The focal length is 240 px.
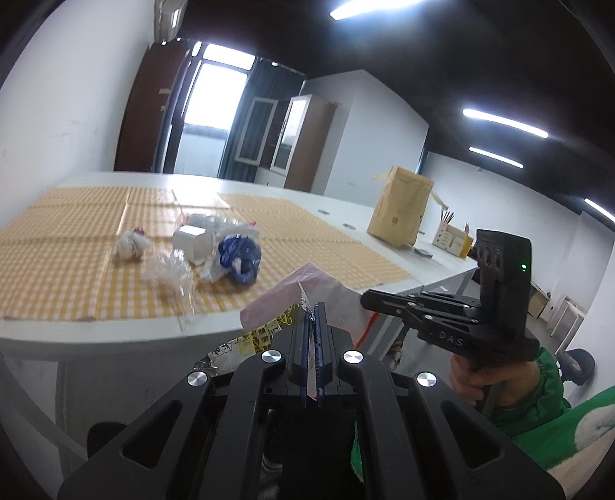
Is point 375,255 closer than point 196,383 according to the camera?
No

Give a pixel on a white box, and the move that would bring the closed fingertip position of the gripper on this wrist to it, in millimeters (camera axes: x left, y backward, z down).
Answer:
(192, 240), offset (207, -249, -60)

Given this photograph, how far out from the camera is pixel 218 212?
0.727m

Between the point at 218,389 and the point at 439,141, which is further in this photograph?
the point at 439,141

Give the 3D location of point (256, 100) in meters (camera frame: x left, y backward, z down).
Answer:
(0.806, -2.922, -2.319)

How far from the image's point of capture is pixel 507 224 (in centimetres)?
383.4

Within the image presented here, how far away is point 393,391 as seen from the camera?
0.064m

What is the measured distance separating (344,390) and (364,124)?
3175mm

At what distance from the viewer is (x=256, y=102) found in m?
2.945

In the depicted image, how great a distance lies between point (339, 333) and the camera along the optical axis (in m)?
0.108

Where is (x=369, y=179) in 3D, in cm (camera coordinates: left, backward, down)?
(-82.3, -311.1, -105.9)

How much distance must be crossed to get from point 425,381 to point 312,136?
301.1 cm

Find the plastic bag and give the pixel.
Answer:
[306, 285]

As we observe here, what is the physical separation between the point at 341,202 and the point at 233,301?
63.04 inches

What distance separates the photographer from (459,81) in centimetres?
189.1

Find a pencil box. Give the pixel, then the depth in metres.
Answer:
(452, 240), 1.331 metres

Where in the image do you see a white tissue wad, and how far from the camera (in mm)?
(131, 246), 329 mm

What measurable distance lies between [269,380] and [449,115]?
463.5cm

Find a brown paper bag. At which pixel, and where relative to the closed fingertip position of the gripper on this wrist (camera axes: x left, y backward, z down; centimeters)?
[400, 212], offset (-37.7, -80.2, -21.7)

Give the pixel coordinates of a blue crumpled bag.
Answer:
[238,254]

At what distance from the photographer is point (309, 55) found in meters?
2.668

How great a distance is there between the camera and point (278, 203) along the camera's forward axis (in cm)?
109.1

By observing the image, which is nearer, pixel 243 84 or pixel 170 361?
pixel 170 361
